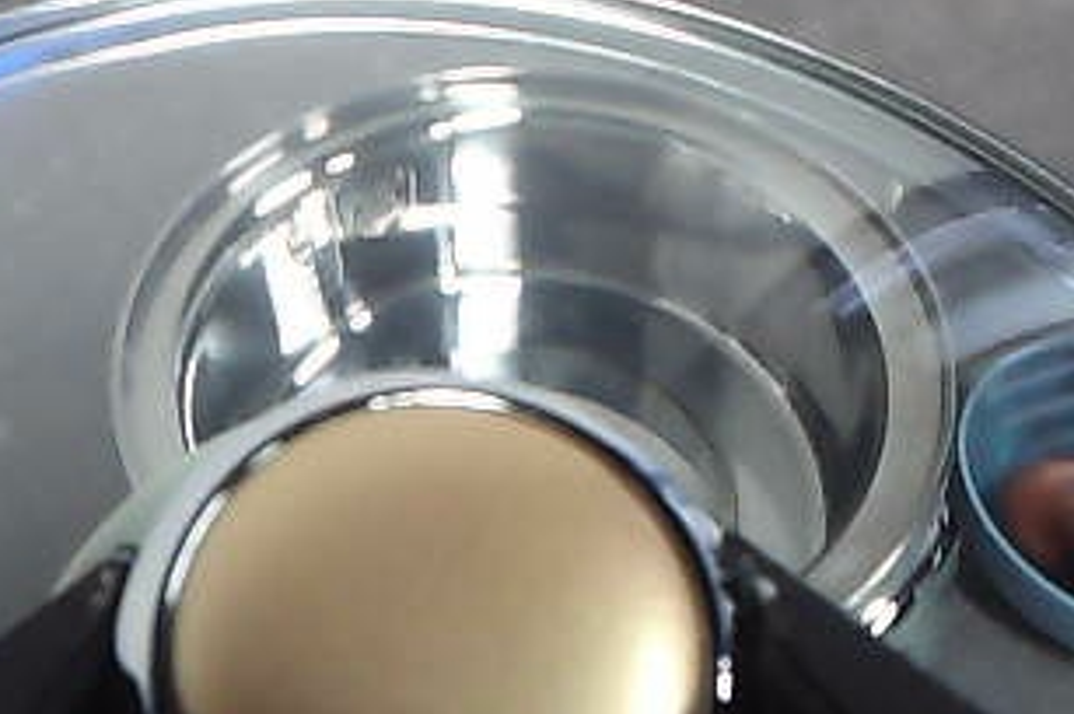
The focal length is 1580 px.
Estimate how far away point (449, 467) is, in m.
0.111
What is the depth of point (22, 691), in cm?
10.3
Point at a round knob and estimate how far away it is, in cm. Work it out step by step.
Position in the image: (442, 656)
Edges: (169, 655), (711, 677)
Span in the image = √((711 - 169)² + (677 - 655)²) = 542 px
Physical span ≈ 3.6 cm
Distance = focal length · physical span / span in the image = 1580 · 3.6 / 542 = 10.5 cm
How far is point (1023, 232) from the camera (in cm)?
18.8
